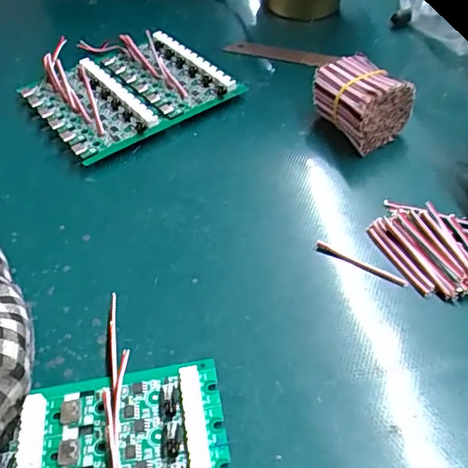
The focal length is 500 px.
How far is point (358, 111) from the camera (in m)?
0.29
